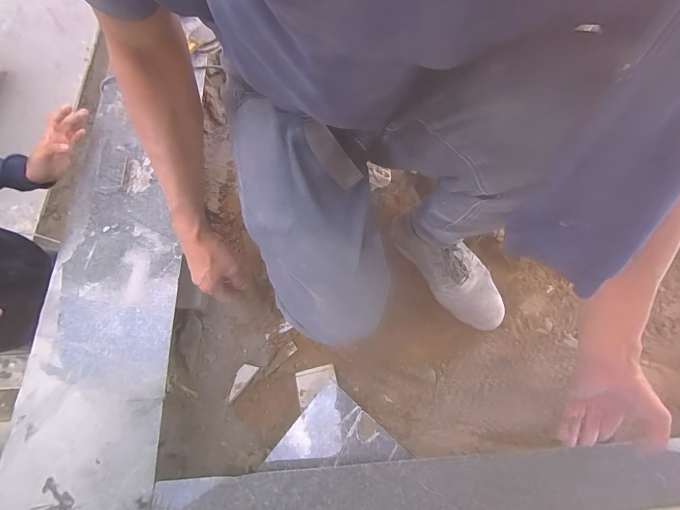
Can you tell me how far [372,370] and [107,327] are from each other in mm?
477

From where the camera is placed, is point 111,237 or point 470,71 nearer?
point 470,71

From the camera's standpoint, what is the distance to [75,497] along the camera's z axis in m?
0.451

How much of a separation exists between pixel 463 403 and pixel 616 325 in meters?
0.287

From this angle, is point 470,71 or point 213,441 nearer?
point 470,71

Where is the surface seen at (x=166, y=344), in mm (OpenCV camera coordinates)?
(-290, 151, 526)

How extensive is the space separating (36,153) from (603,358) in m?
0.969

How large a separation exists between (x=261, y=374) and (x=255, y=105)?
479mm

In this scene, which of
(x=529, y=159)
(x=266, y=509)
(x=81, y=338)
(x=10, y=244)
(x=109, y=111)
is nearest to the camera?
(x=529, y=159)

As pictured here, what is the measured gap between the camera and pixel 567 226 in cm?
25.3

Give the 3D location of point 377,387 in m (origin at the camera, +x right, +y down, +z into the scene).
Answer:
(0.072, 0.251, 0.595)

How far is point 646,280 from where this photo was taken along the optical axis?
35.4 centimetres

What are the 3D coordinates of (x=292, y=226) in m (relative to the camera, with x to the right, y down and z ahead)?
(-0.056, -0.033, 0.368)

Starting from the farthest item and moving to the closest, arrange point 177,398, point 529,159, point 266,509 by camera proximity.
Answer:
point 177,398 > point 266,509 > point 529,159

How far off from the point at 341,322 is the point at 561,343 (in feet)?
1.662

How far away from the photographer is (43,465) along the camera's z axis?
1.530 ft

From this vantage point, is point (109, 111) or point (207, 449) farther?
point (109, 111)

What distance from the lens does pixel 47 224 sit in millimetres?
1689

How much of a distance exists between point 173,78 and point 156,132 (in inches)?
2.49

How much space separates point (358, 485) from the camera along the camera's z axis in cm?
46.1

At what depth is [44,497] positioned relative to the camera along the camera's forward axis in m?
0.450

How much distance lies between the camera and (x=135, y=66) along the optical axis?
33.4 cm

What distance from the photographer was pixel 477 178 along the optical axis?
0.258 m
